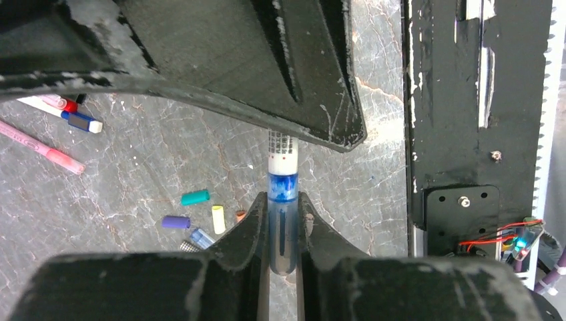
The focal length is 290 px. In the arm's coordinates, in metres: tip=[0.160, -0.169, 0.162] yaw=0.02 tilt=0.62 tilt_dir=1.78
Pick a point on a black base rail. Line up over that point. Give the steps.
Black base rail: pixel (454, 134)
Where the gripper would land: (305, 138)
Offset right in the picture: about 0.145 m
Offset up in the picture: about 0.006 m
Picture right, in the arm's axes = (cos(yaw), sin(yaw)) = (cos(0.02), sin(0.02)) = (1.000, 0.020)
Picture up, in the arm's axes = (-sin(yaw), cos(yaw)) = (-0.020, 1.000)
Move = offset right * picture right + offset up * picture up = 0.145 * (1.000, 0.020) + 0.006 * (-0.020, 1.000) = (0.145, 0.009) m
New position = tip + move = (0.160, -0.169) + (0.145, 0.009) = (0.305, -0.160) m
Length of the move = sqrt(0.145^2 + 0.009^2) = 0.145 m
Lined up to begin with (within 0.02 m)? 0.145 >= 0.02, so no
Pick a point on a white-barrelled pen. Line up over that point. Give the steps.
White-barrelled pen: pixel (281, 149)
Where the gripper would land: (305, 138)
Offset right in the picture: about 0.006 m, after correcting for the viewing angle (in raw pixels, the point is left of the landing spot)
Offset up in the picture: about 0.035 m, after correcting for the viewing angle (in raw pixels, the point is below the landing spot)
Picture right, in the arm's axes = (cos(yaw), sin(yaw)) = (cos(0.02), sin(0.02)) = (1.000, 0.020)
Picture up, in the arm's axes = (-sin(yaw), cos(yaw)) = (-0.020, 1.000)
Move = offset right * picture right + offset up * picture up = 0.006 * (1.000, 0.020) + 0.035 * (-0.020, 1.000) = (0.005, 0.035) m
New position = tip + move = (0.160, -0.169) + (0.005, 0.035) = (0.165, -0.134) m
Length of the move = sqrt(0.005^2 + 0.035^2) = 0.035 m
Lined up to begin with (within 0.02 m)? 0.035 >= 0.02, so no
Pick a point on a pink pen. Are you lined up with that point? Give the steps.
Pink pen: pixel (43, 149)
Where the gripper would land: (305, 138)
Offset right in the picture: about -0.289 m
Offset up in the picture: about -0.012 m
Picture right, in the arm's axes = (cos(yaw), sin(yaw)) = (cos(0.02), sin(0.02)) = (1.000, 0.020)
Picture up, in the arm's axes = (-sin(yaw), cos(yaw)) = (-0.020, 1.000)
Move = offset right * picture right + offset up * picture up = -0.289 * (1.000, 0.020) + (-0.012) * (-0.020, 1.000) = (-0.289, -0.018) m
New position = tip + move = (0.160, -0.169) + (-0.289, -0.018) = (-0.129, -0.187) m
Length of the move = sqrt((-0.289)^2 + (-0.018)^2) = 0.290 m
Lined up (within 0.02 m)? 0.290 >= 0.02, so no
